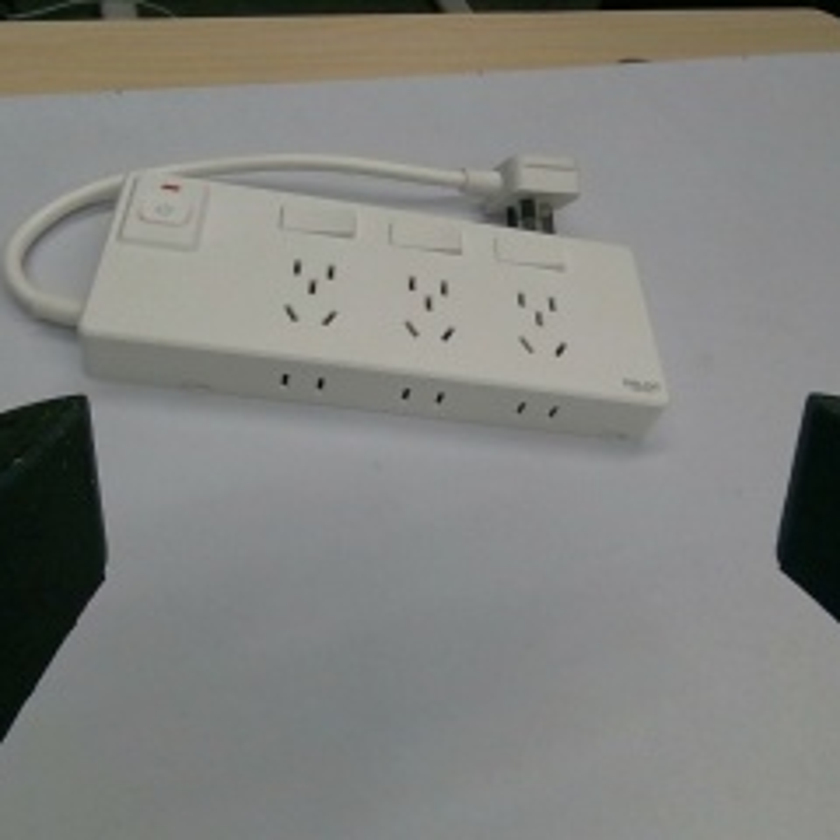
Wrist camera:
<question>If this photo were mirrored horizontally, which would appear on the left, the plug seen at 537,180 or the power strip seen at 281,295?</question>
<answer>The plug</answer>
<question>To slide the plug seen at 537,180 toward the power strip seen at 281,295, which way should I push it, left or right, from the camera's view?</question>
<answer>Left</answer>
